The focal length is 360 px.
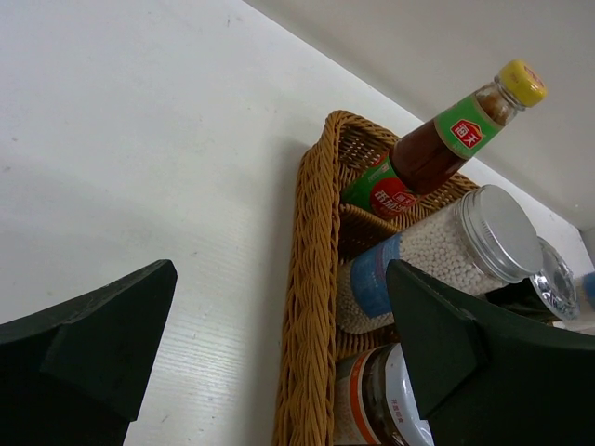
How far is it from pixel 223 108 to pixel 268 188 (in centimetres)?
9.4

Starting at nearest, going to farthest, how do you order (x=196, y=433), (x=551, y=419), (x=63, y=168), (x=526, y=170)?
(x=551, y=419) < (x=196, y=433) < (x=63, y=168) < (x=526, y=170)

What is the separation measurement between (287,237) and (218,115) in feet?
0.444

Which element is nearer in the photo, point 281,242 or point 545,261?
point 545,261

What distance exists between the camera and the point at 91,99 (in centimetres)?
28.1

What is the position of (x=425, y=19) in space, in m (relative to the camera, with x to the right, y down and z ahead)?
(0.182, -0.282, 0.486)

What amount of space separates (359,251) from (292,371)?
0.448 feet

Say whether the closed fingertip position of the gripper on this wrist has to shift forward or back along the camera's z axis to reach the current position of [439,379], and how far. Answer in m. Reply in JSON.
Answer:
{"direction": "back", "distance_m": 0.052}

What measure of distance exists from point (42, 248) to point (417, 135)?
27.3cm

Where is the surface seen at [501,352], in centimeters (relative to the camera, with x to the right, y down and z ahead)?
(4.0, 2.4, 6.8)

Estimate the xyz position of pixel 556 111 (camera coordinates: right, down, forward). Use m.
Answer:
(0.421, -0.186, 0.568)

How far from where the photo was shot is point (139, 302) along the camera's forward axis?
117 mm

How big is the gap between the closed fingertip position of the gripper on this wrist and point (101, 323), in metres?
0.071

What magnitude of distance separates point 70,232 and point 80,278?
31mm

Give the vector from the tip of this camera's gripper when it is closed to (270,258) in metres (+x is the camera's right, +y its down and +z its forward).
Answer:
(-0.012, 0.009, 0.152)

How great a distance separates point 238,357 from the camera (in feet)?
0.819

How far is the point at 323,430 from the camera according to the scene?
19.2cm

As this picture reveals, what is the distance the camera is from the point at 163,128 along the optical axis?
0.305 meters

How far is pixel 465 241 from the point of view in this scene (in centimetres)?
20.0

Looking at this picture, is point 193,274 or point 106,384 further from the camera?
point 193,274

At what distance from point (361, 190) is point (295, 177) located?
7.3 cm

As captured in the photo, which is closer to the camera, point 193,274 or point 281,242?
point 193,274

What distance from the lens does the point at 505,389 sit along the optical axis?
6.7cm

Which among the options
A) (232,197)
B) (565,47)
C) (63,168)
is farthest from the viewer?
(565,47)

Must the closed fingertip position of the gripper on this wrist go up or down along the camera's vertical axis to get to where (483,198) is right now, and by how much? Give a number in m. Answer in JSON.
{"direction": "up", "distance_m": 0.033}

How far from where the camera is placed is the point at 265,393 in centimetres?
24.7

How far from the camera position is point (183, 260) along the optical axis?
0.856 feet
